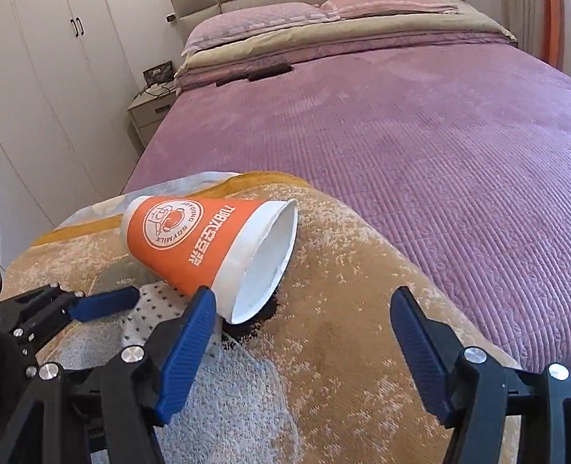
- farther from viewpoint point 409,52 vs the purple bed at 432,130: point 409,52
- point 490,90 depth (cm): 74.1
